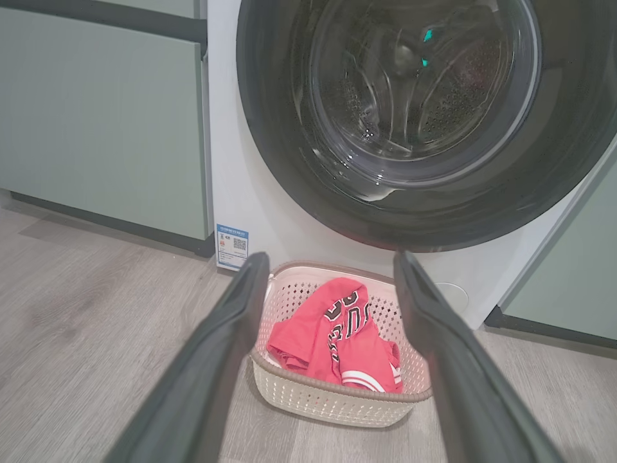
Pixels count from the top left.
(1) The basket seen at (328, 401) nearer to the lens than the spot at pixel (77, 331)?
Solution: yes
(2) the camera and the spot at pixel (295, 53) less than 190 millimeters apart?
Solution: no
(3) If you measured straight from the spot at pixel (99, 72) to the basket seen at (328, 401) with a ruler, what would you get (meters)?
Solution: around 0.645 meters
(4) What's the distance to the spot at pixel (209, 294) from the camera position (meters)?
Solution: around 0.714 meters
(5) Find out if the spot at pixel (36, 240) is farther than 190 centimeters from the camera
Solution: no
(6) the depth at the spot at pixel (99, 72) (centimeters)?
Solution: around 56.0 centimeters
